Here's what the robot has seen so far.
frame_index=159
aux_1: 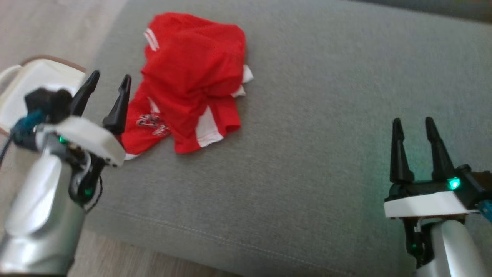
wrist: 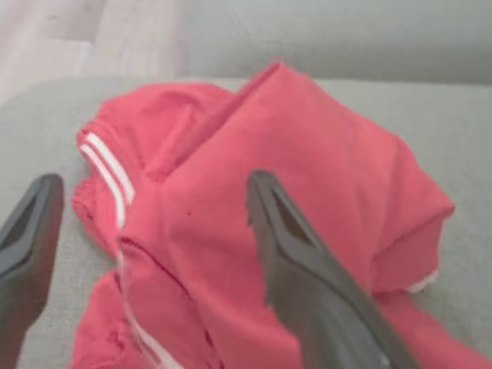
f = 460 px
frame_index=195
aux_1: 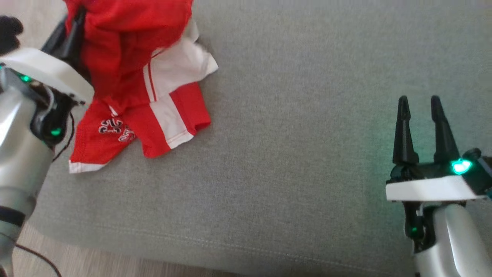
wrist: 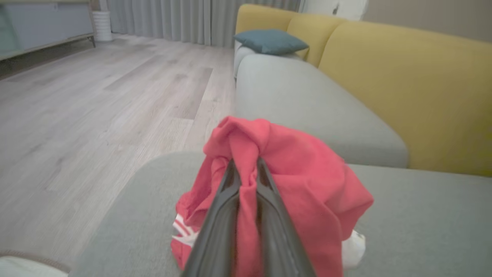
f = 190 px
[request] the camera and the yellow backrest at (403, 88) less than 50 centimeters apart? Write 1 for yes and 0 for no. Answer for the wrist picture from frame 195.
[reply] 0
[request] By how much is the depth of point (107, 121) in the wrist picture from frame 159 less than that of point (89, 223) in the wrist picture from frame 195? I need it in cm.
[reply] 31.8 centimeters
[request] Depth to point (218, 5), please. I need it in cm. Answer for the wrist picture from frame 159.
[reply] about 71.2 centimeters
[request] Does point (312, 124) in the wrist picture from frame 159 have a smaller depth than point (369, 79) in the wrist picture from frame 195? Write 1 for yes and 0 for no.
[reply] 1
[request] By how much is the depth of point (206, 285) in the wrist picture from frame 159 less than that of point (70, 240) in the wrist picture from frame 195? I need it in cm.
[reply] 37.0 centimeters
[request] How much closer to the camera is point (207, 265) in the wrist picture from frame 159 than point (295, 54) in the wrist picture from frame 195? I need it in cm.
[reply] 149.5 centimeters
